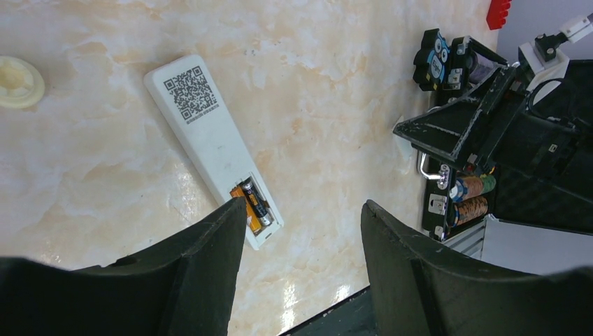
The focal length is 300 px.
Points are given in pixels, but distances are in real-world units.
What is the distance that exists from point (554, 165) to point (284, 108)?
0.844 feet

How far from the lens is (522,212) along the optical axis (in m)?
0.576

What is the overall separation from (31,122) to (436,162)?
44.9cm

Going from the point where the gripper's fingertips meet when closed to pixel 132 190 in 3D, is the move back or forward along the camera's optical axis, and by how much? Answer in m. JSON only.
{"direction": "forward", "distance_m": 0.043}

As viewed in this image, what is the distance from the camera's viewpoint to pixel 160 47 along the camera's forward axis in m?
0.191

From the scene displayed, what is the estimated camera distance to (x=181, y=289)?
71 millimetres

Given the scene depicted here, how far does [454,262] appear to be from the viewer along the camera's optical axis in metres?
0.074

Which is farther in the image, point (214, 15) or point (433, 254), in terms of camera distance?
point (214, 15)

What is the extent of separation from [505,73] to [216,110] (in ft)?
0.885

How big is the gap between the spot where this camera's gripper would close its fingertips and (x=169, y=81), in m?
0.109

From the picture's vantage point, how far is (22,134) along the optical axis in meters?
0.153

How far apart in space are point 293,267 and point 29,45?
0.832ft

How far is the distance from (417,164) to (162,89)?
366 millimetres

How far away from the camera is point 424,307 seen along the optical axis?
0.071 metres

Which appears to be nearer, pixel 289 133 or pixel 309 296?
pixel 289 133

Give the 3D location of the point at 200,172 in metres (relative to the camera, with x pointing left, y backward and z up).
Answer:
(0.071, -0.213, -0.003)

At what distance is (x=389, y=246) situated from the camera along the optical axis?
0.100 m

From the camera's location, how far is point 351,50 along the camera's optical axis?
12.24 inches

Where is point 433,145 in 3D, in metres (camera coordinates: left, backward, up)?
(-0.142, -0.325, 0.025)

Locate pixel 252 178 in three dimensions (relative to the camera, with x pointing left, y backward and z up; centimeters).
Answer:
(3.7, -23.0, -0.8)

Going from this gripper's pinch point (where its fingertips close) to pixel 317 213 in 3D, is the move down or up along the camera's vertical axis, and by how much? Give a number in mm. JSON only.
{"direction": "down", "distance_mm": 27}

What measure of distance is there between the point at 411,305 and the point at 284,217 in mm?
208

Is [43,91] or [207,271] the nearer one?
[207,271]

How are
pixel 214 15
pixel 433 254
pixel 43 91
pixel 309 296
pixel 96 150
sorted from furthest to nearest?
pixel 309 296 → pixel 214 15 → pixel 96 150 → pixel 43 91 → pixel 433 254

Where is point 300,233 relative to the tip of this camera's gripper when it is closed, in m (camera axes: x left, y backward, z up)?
(0.001, -0.151, -0.045)

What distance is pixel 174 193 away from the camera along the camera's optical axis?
0.690ft

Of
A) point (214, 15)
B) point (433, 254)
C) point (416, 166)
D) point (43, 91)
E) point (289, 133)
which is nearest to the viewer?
point (433, 254)
